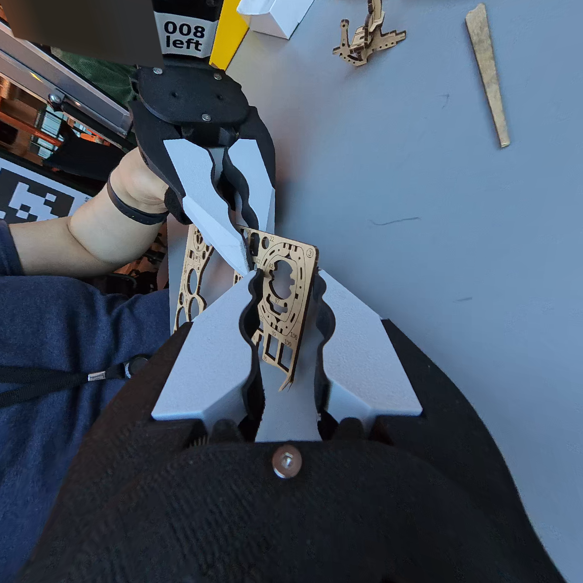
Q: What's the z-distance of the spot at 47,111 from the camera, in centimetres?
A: 439.3
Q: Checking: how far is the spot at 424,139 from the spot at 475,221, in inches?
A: 2.4
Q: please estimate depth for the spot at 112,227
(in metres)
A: 0.326
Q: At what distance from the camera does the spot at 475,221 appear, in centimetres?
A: 10.8
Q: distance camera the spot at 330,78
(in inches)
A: 8.5
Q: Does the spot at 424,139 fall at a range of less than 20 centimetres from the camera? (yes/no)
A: Yes.
